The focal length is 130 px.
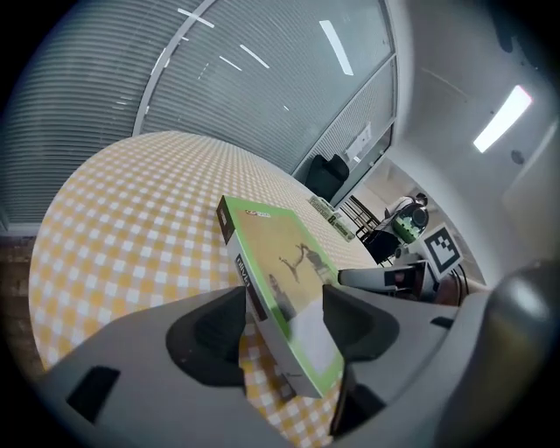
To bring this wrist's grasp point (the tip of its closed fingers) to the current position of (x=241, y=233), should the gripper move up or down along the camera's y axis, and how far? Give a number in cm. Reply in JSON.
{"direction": "up", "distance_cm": 4.3}

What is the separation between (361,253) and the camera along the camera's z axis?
1.738ft

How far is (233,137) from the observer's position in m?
0.626

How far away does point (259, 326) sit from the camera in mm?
104

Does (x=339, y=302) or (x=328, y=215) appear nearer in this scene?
(x=339, y=302)

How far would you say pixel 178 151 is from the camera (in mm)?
238

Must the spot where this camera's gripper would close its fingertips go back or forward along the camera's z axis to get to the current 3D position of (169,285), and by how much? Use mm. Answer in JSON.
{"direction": "back", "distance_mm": 25}

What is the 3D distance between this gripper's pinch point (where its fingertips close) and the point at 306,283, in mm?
47

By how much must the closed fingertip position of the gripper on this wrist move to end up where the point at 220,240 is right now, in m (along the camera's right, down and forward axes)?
(-0.084, -0.033, 0.047)

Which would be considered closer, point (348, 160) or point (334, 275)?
point (334, 275)

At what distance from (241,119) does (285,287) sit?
0.786 m

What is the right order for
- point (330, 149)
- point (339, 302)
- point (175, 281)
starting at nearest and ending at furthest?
point (339, 302)
point (175, 281)
point (330, 149)

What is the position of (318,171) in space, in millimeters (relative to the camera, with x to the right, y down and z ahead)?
(333, -488, 1154)

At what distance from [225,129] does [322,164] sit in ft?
2.872

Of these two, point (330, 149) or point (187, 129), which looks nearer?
point (187, 129)

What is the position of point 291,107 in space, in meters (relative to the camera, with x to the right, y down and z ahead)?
(0.060, -0.711, 0.651)

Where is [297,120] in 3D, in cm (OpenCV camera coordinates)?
(10.0, -69.0, 74.7)

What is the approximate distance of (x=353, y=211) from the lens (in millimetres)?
2919

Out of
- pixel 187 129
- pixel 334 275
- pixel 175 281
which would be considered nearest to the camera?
pixel 175 281

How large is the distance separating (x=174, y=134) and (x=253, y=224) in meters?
0.408

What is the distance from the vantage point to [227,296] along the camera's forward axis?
67mm

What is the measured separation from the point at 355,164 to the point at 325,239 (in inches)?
74.30

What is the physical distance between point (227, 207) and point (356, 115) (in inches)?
59.14

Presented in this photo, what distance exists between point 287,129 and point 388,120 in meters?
1.773

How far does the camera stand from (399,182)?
269.5cm

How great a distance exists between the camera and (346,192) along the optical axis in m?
2.658

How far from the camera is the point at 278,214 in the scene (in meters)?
0.228
